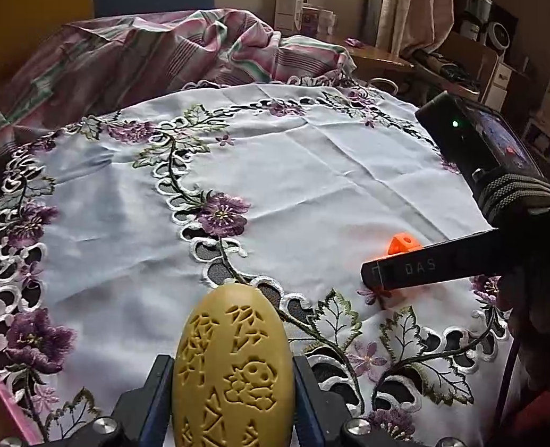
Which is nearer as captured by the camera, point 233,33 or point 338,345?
point 338,345

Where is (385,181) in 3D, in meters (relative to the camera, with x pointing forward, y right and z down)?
(0.390, 0.138, -0.055)

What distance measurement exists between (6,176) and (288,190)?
349 millimetres

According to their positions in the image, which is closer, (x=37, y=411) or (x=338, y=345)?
(x=37, y=411)

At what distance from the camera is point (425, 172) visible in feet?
1.429

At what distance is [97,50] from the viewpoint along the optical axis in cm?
55.1

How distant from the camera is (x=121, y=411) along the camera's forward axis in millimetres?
71

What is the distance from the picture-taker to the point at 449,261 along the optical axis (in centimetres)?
15.5

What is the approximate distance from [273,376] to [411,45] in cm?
185.7

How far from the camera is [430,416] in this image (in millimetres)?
171

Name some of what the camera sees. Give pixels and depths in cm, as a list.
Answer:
- embroidered white tablecloth [286,183]: 35.3 cm

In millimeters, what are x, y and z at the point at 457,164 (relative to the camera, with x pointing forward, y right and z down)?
(157, 100, -36)

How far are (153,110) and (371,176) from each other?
0.328m

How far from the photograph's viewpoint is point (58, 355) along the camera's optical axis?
0.535 feet

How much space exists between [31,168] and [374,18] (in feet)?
5.609

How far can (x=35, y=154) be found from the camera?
347 millimetres

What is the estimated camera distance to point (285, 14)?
40.08 inches
